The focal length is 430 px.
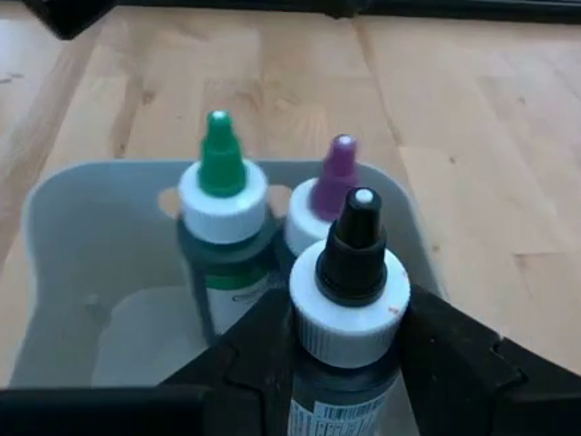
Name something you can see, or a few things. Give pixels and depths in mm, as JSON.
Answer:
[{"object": "black-tipped bottle", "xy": [350, 298], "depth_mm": 87}, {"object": "green-tipped bottle", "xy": [221, 204], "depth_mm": 130}, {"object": "purple-tipped bottle", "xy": [333, 185], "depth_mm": 118}]

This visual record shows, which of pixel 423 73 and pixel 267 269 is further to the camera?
pixel 423 73

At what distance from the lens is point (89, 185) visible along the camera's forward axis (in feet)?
0.54

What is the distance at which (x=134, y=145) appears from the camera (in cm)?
29.3

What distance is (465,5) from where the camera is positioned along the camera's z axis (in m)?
0.45

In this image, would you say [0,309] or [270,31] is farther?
[270,31]

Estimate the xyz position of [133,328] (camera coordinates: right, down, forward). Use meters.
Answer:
(-0.074, 0.053, 0.205)

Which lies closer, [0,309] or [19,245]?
[0,309]

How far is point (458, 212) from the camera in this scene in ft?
0.89

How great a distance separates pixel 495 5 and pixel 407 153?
272 millimetres

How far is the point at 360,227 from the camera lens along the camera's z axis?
7.8cm

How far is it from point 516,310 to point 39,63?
387 millimetres

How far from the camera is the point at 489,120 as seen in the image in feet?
1.11

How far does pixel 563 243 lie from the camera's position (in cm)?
25.8

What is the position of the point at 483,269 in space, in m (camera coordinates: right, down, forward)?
(0.110, 0.029, 0.242)

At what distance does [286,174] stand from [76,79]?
249mm

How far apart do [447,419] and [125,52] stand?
383 mm

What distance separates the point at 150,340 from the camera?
0.20 m
